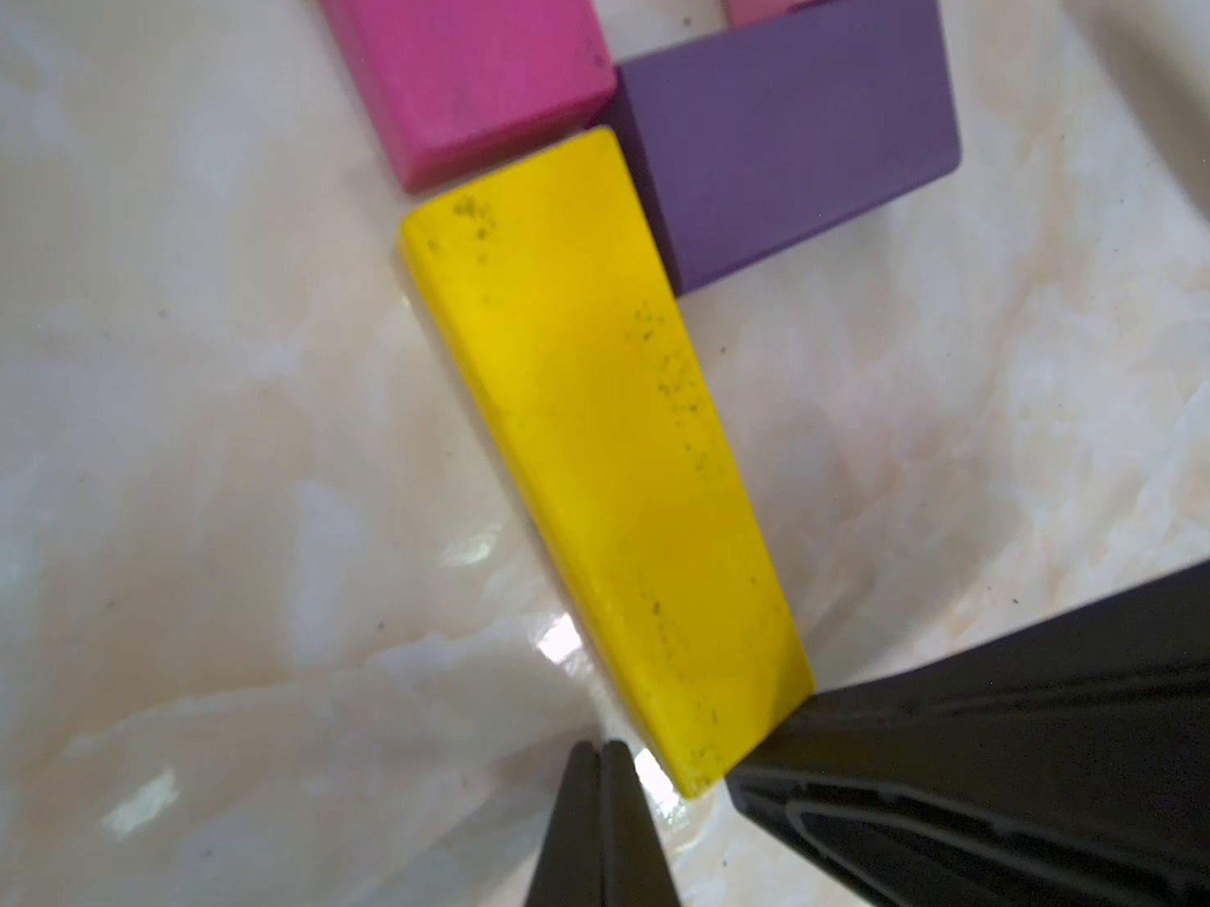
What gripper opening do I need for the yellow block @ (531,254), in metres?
0.030 metres
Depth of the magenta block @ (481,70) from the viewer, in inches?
2.6 inches
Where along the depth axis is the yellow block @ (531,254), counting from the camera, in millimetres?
70 millimetres
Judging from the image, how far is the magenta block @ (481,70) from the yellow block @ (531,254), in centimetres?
2.0 centimetres
